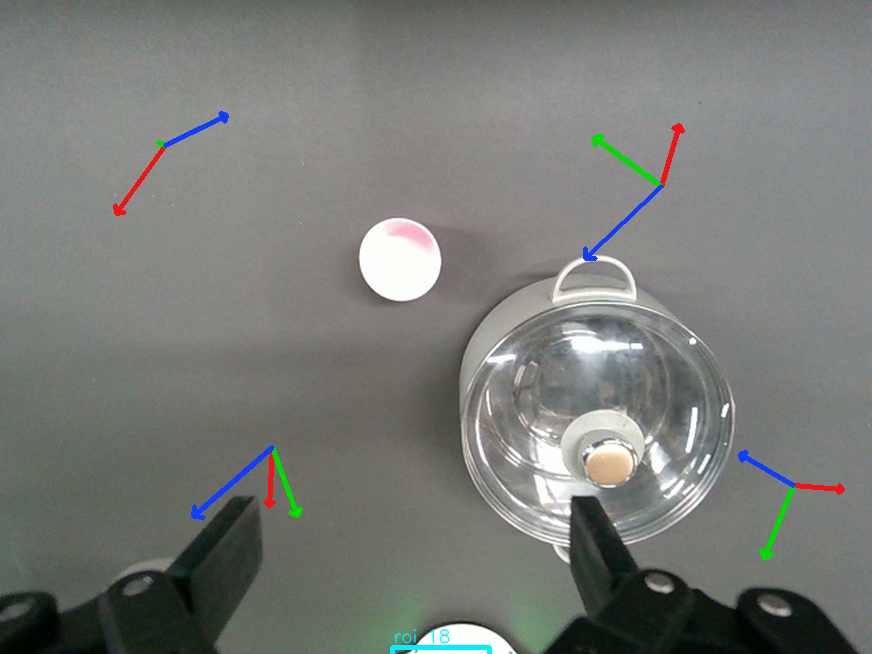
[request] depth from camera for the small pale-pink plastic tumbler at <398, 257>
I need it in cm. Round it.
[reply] 55
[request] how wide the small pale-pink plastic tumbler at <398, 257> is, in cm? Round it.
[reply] 8
